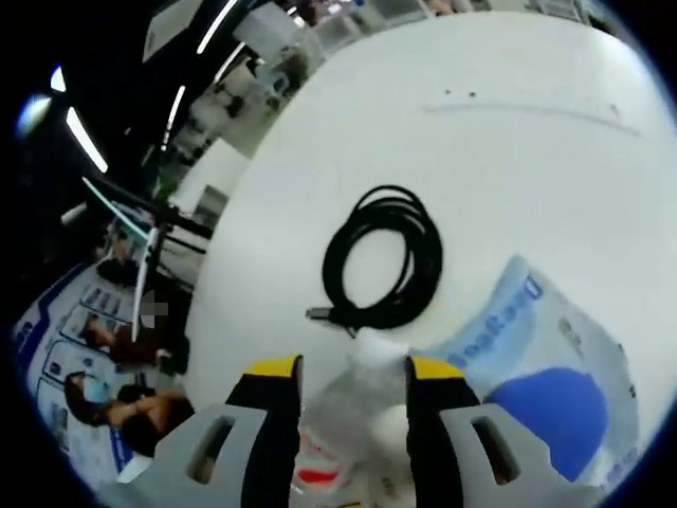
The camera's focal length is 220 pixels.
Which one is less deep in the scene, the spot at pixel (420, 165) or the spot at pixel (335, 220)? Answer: I'd say the spot at pixel (420, 165).
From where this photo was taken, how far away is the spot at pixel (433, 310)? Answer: Roughly 0.143 meters.
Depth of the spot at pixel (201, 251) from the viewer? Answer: That's 1.319 meters.
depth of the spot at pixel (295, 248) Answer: 0.252 meters, roughly.
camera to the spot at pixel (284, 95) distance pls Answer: Looks like 2.694 meters.
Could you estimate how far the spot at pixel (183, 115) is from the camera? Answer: About 3.047 meters from the camera.
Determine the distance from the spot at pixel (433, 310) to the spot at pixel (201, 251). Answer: Roughly 1.605 meters.
